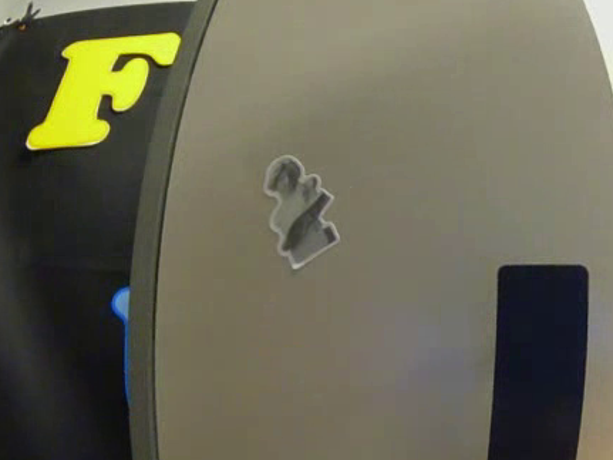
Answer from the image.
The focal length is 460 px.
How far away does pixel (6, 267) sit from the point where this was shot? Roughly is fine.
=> 716 millimetres
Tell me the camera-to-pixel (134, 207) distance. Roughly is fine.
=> 769 millimetres
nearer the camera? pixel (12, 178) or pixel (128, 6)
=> pixel (12, 178)
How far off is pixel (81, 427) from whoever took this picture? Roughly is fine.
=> 645 millimetres
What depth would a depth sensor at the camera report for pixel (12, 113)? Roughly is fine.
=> 814 millimetres
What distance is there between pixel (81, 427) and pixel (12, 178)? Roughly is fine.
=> 549 millimetres
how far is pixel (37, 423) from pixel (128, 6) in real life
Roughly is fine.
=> 1037 millimetres
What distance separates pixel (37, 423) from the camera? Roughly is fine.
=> 638 millimetres
